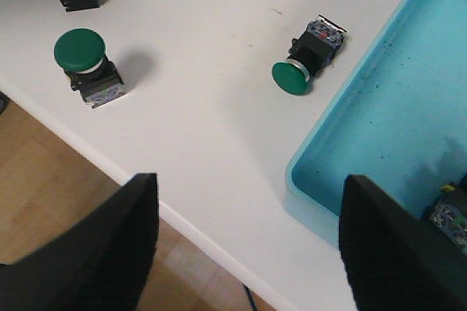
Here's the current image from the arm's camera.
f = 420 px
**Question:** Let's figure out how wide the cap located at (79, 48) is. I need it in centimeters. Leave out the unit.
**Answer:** 3.6

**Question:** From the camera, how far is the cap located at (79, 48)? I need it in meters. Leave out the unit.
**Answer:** 0.326

